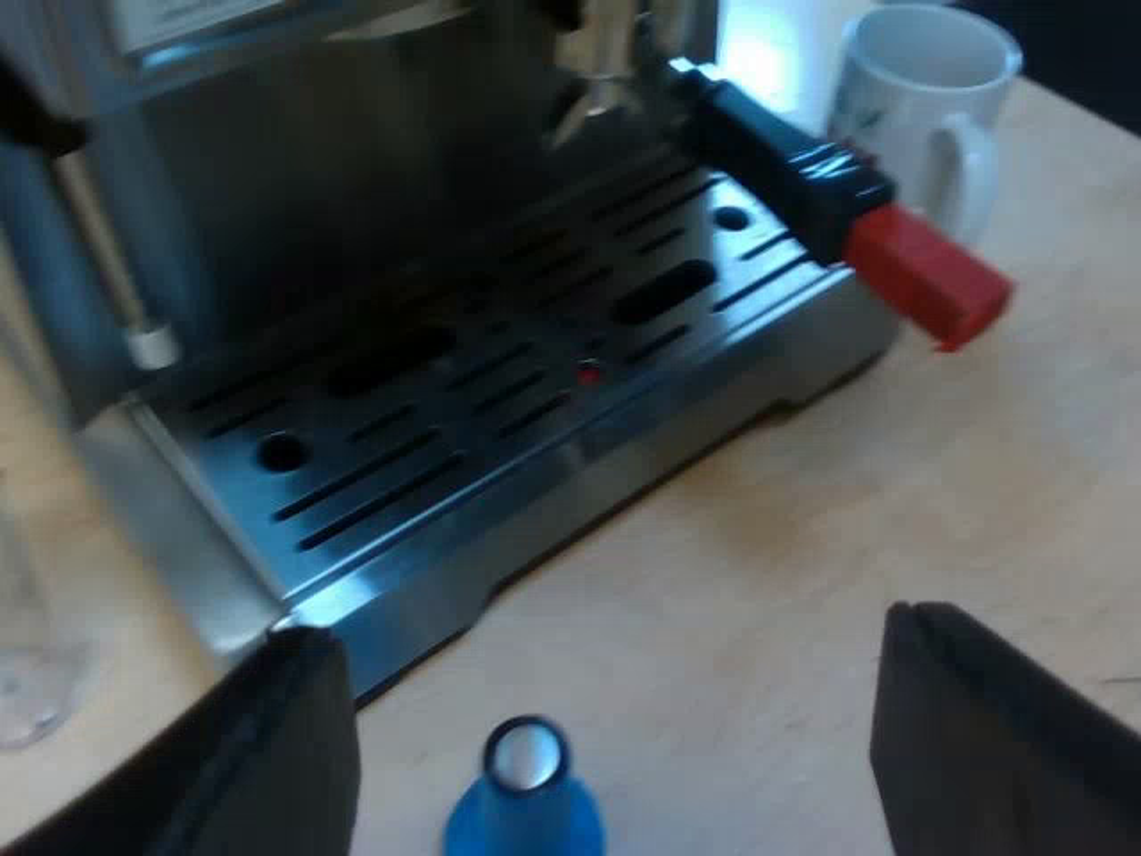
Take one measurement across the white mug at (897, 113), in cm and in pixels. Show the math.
True size ~ 7.3 cm
Endpoints: (835, 101), (990, 132)
Apparent size = sqrt((990 - 835)**2 + (132 - 101)**2) = 158 px
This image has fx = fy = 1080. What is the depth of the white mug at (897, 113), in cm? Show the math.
Distance from the camera = focal length * true size / apparent size = 1080 * 7.3 / 158 = 49.9 cm
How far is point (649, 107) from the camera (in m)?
0.49
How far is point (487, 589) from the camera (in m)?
0.39
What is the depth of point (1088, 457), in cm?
47.5
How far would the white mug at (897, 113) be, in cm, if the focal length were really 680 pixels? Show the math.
Distance from the camera = focal length * true size / apparent size = 680 * 7.3 / 158 = 31.4 cm
